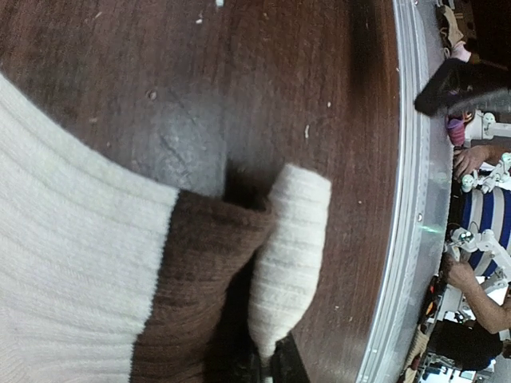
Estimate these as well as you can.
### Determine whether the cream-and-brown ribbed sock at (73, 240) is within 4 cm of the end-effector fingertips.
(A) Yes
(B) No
B

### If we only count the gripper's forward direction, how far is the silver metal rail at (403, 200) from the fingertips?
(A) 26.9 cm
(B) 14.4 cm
B

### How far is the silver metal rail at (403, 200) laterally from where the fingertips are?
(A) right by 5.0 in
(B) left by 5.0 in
A

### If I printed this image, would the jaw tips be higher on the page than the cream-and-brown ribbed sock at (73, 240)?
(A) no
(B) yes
A

